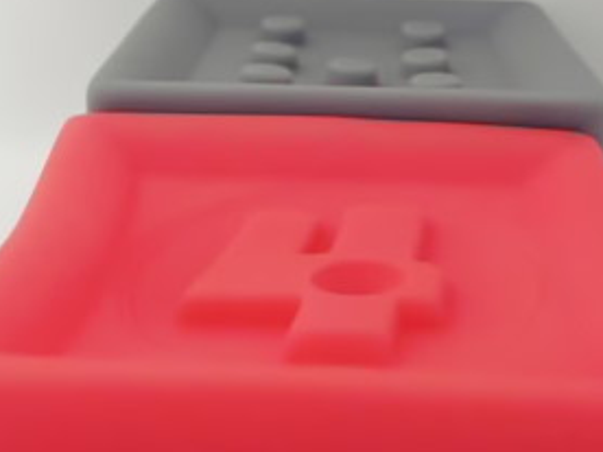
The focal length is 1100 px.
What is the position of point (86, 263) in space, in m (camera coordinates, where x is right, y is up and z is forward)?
(-0.016, -0.003, 0.085)

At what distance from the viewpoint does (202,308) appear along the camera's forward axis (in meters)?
0.08

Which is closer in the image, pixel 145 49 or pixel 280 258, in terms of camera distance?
pixel 280 258

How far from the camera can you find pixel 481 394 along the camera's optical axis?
0.226 feet

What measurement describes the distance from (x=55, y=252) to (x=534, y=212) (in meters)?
0.04

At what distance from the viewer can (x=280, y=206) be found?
0.10 m

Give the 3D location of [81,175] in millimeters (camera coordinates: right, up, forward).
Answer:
(-19, 4, 97)

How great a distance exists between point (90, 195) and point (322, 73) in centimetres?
4.0

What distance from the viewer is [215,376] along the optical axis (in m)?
0.07

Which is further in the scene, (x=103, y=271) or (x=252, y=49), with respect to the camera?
(x=252, y=49)

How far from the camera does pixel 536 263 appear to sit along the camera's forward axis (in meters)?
0.09

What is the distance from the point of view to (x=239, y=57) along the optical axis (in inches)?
5.22

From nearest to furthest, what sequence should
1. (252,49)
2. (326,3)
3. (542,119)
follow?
(542,119), (252,49), (326,3)

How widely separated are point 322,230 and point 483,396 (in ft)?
0.09

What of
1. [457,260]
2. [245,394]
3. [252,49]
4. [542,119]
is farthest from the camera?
[252,49]

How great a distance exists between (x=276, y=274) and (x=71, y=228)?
18 millimetres

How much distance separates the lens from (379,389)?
0.226 feet

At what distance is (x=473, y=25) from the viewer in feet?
0.49

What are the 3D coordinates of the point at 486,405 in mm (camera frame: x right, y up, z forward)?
(11, -11, 69)

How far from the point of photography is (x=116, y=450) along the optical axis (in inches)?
2.75

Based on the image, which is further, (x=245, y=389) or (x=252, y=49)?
(x=252, y=49)

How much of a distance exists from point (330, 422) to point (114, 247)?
0.03 metres
